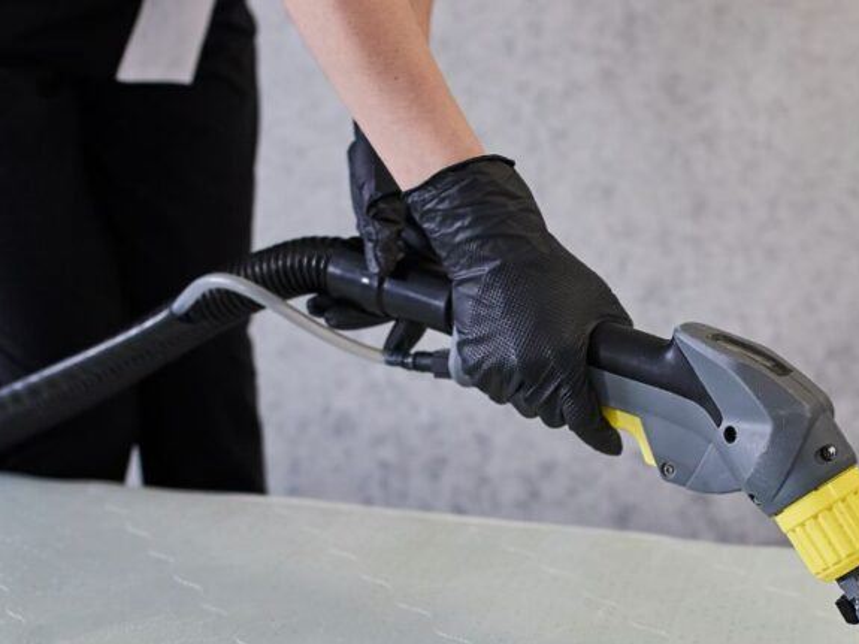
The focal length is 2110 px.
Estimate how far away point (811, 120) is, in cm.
145.0
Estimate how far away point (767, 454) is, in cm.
97.9
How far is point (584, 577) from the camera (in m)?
1.232
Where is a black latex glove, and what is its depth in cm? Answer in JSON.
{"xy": [516, 298], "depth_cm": 103.2}
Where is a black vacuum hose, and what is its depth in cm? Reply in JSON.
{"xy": [141, 353], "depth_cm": 127.6}
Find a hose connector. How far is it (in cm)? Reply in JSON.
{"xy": [837, 526], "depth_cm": 98.4}
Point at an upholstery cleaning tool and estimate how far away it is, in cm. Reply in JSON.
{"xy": [643, 392], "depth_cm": 102.1}
